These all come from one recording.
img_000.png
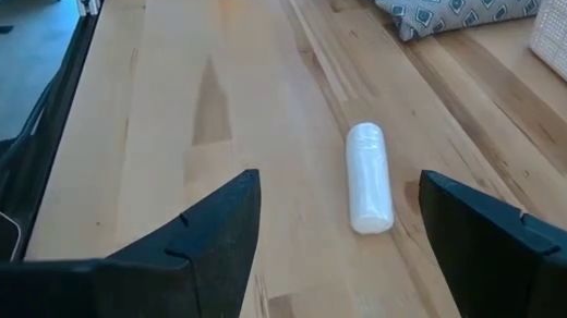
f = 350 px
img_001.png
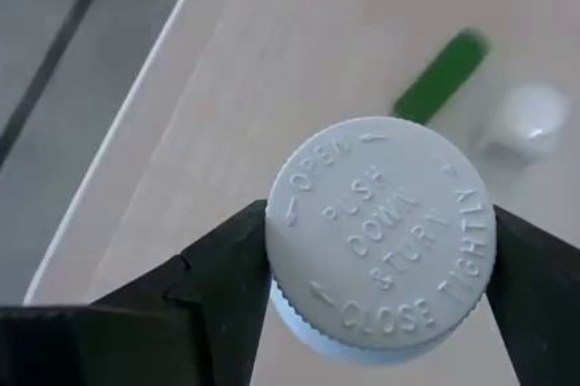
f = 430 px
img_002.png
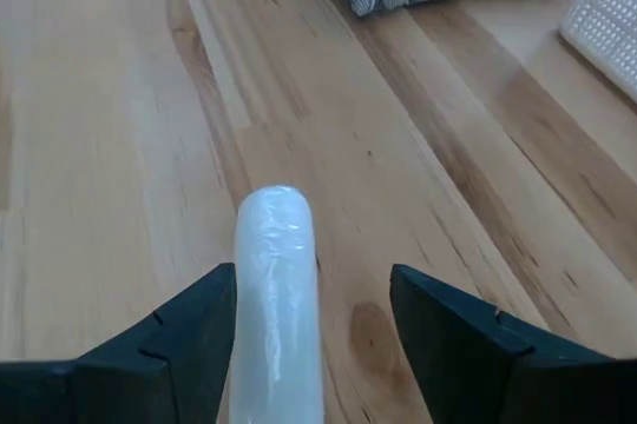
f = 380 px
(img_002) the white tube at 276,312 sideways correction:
1.2 centimetres to the left.
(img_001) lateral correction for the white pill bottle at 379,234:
0.2 centimetres to the left.
